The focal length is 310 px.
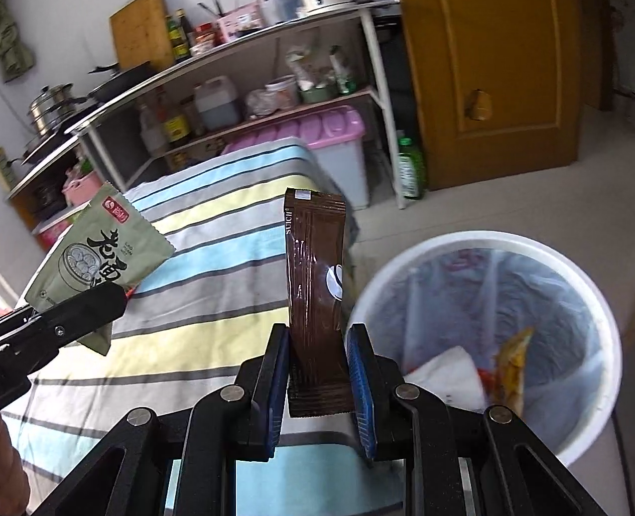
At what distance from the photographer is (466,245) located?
0.954 feet

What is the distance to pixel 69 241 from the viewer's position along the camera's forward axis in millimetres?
125

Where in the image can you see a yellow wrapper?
[511, 362]

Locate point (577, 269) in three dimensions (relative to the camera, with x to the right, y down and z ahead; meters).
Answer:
(0.248, 0.011, 0.218)

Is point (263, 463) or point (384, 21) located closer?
point (263, 463)

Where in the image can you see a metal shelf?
(268, 51)

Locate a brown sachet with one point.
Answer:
[318,282]

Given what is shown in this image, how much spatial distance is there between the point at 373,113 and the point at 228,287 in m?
1.233

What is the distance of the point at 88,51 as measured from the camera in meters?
0.939

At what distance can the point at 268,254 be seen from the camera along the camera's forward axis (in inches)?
10.90

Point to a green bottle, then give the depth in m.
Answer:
(408, 171), 1.043 m

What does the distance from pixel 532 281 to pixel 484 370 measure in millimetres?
155

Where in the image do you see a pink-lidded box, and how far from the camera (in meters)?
[318,141], 0.956 meters

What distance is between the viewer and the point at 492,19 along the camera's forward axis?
67.4 centimetres

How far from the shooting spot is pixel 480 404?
259 mm

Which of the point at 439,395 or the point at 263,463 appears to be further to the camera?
the point at 439,395

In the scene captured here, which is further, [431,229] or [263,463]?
[431,229]

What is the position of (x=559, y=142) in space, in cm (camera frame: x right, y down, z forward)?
(105.8, -50.2, 97.1)

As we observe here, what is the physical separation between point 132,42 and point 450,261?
148.6 cm

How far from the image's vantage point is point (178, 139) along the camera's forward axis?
1.173m

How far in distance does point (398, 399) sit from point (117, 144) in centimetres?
132.6

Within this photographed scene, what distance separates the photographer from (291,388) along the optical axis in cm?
11.0

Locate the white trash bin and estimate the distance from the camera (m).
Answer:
[535,305], 0.277 m
